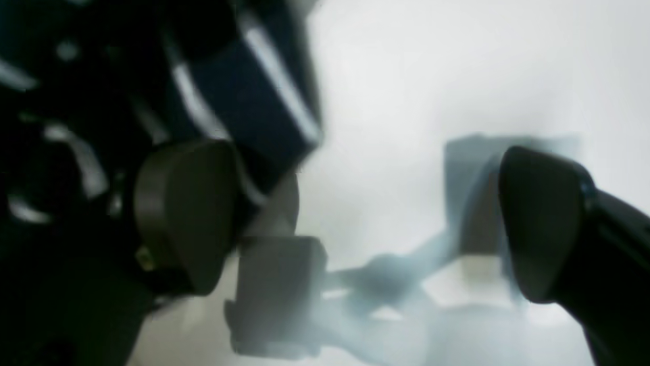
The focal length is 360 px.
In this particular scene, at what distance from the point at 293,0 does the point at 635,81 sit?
0.112 metres

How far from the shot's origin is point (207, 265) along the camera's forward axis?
3.21 inches

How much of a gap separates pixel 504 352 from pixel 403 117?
0.316 feet

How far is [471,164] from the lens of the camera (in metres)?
0.119

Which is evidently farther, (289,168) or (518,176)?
(289,168)

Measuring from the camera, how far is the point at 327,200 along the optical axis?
0.441ft

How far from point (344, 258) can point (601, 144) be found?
96 millimetres

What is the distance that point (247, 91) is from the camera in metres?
0.105

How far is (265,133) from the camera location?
0.113m

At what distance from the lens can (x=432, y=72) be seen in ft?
0.386

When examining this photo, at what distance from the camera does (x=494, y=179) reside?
0.118 metres

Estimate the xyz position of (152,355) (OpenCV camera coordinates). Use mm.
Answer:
(-77, 78, 167)

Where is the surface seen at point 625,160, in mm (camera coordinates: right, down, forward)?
(97, -7, 107)

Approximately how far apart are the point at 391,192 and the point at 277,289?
61 mm

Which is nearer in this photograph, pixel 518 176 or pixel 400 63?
pixel 518 176

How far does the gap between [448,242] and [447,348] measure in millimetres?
44

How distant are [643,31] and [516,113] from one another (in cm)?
4.2

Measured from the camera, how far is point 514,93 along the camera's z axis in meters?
0.112

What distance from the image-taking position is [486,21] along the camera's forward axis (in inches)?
4.38

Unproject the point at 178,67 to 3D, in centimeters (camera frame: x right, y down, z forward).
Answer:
(-4.0, -3.1, 10.5)

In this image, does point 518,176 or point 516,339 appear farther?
point 516,339
